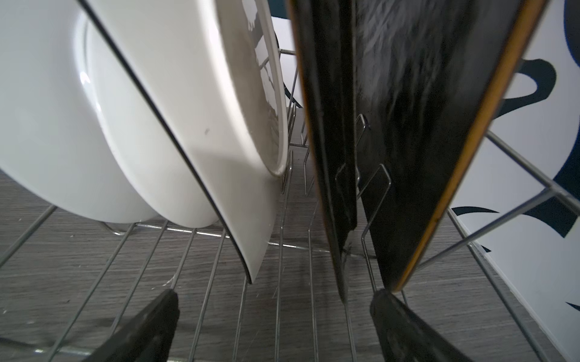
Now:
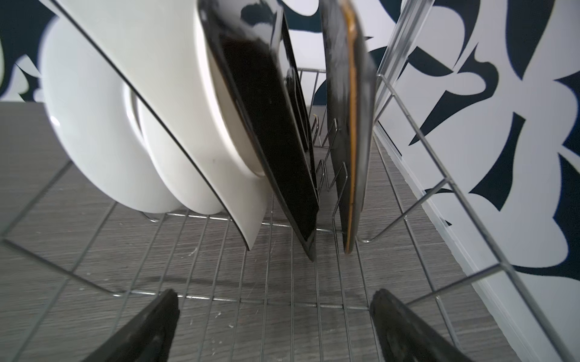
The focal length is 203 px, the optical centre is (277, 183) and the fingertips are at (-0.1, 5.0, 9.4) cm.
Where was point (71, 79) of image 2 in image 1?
out of view
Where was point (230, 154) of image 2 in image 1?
[239, 138]
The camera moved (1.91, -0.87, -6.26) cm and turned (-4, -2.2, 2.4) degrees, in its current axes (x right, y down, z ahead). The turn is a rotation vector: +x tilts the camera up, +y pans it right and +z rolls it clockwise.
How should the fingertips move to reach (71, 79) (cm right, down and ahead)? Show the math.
Match in image 1: out of view, so can't triangulate
Depth by eye ≈ 14.4 cm
Right of the camera ≈ -14.6 cm
Down from the camera ≈ -7.0 cm
From the fingertips = (right, down, depth) - fingertips = (-14.6, -7.0, 14.4) - (-0.1, 5.0, 9.4) = (-14.5, -12.0, 5.0) cm
Between the fingers? no
